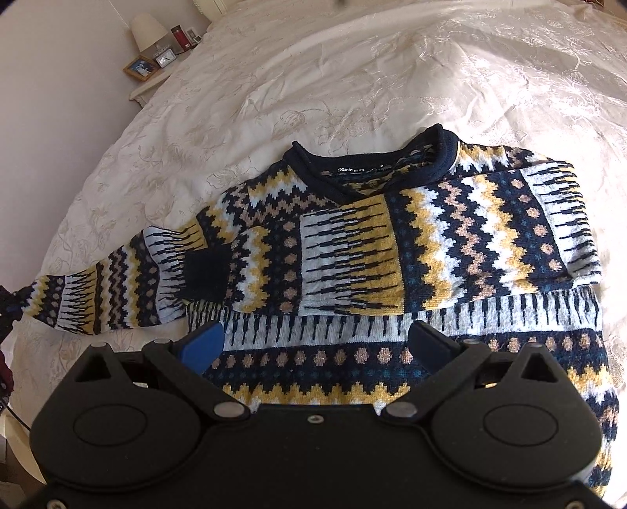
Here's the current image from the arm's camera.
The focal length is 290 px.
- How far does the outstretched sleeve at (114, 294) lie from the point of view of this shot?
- The outstretched sleeve at (114, 294) sits about 33.9 cm away.
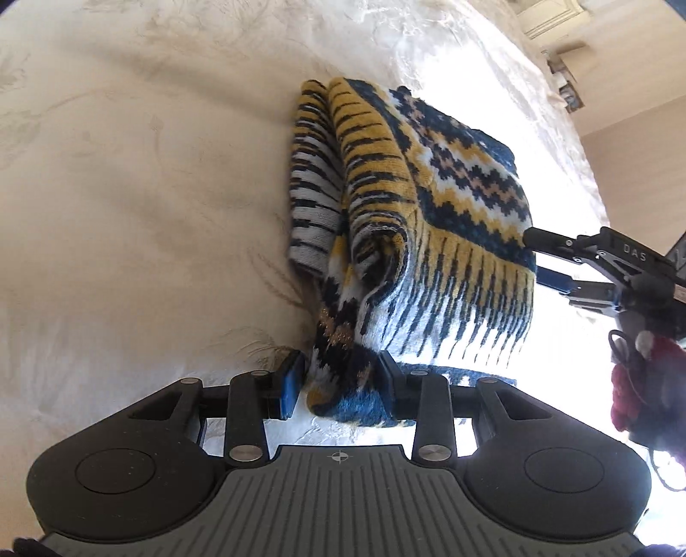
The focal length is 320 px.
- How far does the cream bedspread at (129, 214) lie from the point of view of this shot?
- The cream bedspread at (129, 214) sits about 12.8 cm away.
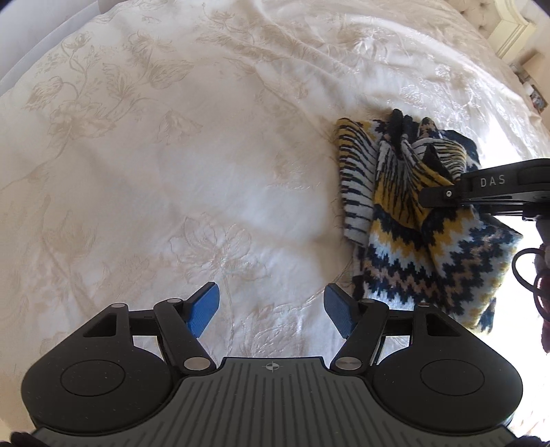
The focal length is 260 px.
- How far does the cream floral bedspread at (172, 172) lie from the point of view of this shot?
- The cream floral bedspread at (172, 172) sits about 21.2 cm away.
